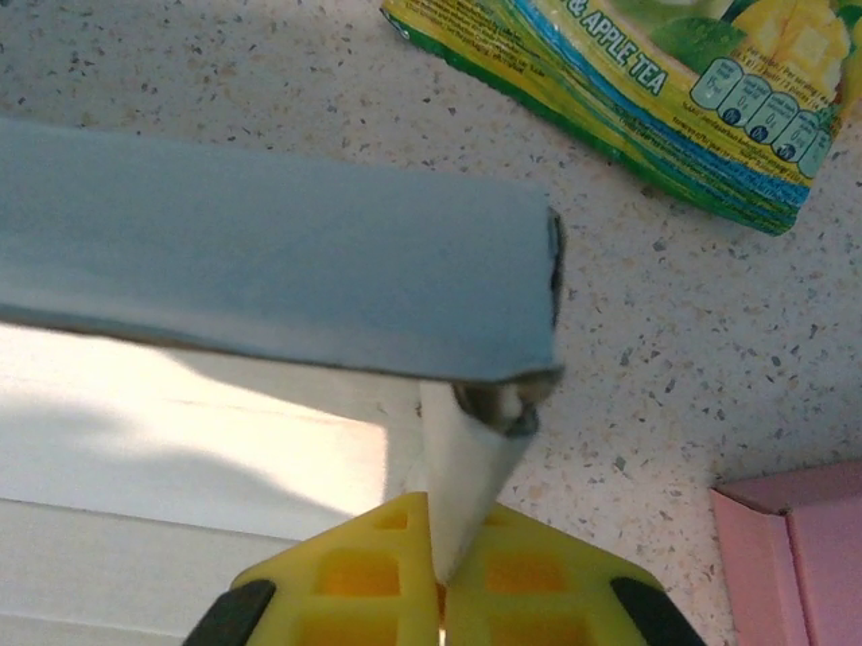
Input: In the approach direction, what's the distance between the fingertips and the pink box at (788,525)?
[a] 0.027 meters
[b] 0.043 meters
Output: a
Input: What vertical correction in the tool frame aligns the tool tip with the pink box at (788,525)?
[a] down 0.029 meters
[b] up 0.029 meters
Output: a
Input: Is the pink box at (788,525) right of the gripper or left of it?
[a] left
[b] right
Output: b
